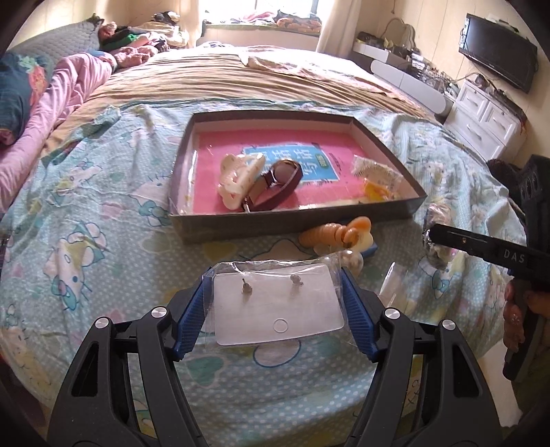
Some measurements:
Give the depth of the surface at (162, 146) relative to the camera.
282 mm
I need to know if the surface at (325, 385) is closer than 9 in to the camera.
Yes
